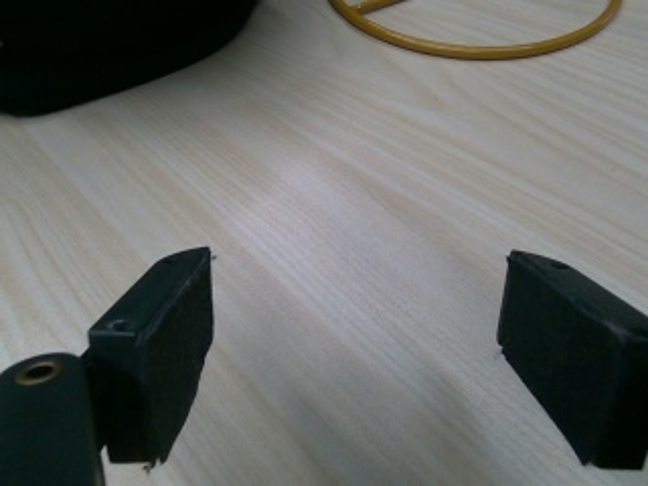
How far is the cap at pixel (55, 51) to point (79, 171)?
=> 0.056 meters
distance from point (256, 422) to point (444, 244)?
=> 0.083 meters
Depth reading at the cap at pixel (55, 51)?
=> 0.185 meters
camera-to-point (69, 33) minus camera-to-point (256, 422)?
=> 0.060 meters
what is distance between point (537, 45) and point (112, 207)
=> 0.199 meters
